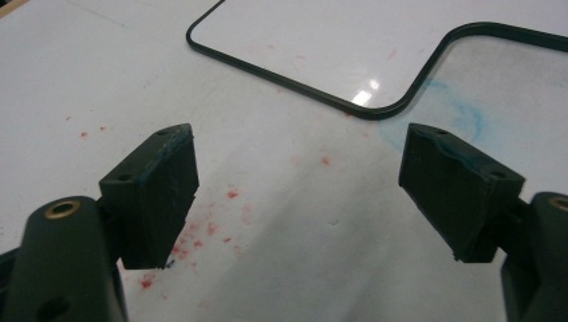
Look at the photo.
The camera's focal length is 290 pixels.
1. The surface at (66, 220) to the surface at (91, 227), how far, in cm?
0.8 cm.
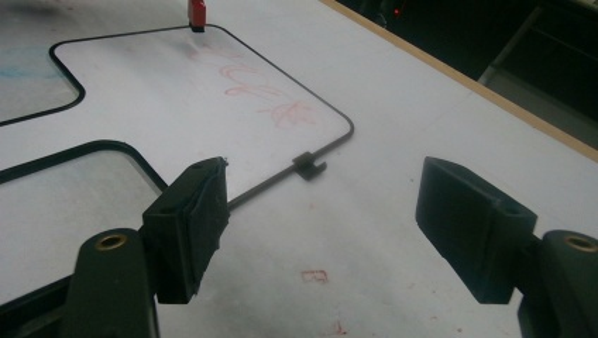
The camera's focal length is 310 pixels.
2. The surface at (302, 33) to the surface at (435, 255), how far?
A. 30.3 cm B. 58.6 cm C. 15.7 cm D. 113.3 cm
A
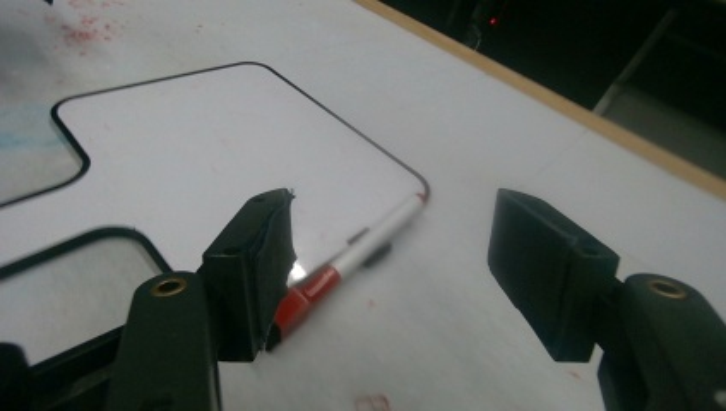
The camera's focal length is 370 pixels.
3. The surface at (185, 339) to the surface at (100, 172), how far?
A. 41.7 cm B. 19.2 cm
B
